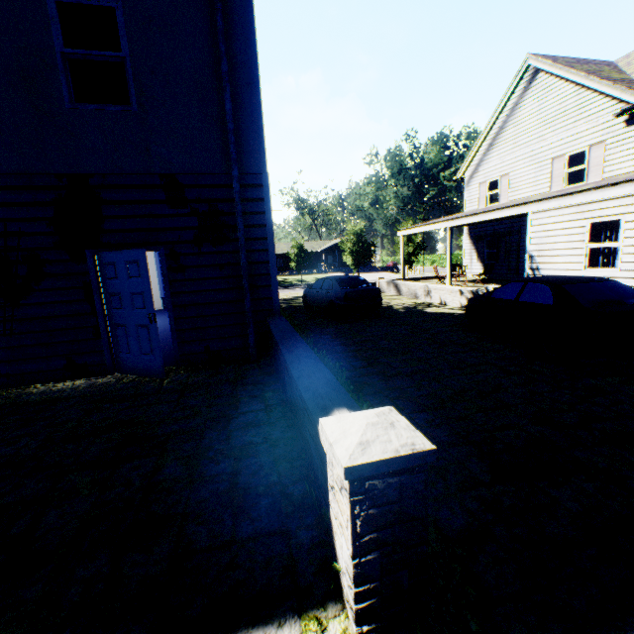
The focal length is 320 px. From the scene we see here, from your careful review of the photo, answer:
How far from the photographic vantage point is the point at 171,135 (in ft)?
17.9

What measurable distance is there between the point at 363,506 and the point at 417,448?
368mm

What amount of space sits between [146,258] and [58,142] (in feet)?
7.62

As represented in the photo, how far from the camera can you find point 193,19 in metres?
5.27

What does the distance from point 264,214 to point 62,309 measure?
3.89 meters

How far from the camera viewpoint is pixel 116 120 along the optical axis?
524cm

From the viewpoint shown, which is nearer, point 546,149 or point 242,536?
point 242,536

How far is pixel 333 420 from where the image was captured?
1.72 metres

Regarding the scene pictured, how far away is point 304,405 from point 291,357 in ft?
3.40

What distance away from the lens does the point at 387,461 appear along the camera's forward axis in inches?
55.9

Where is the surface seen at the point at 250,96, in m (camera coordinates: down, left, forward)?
(-3.92, 1.19, 5.64)

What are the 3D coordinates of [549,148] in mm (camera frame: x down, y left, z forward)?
(-8404, -11559, 15773)

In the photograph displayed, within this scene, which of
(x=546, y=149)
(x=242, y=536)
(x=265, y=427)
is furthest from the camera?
(x=546, y=149)

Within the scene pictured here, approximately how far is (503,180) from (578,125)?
434 centimetres

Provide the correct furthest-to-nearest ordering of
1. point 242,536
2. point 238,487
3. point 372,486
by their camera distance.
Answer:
point 238,487 > point 242,536 > point 372,486

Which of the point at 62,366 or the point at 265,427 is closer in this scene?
the point at 265,427

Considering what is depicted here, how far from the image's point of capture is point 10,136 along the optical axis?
16.3 ft

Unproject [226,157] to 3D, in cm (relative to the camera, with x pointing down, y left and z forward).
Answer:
(-288, 163, 571)

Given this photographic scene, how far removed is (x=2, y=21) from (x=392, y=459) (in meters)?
7.85

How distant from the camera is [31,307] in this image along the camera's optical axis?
538 cm

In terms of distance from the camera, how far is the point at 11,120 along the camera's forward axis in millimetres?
4930

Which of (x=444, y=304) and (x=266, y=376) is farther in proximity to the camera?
(x=444, y=304)

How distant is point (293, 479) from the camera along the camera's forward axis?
2.74 m
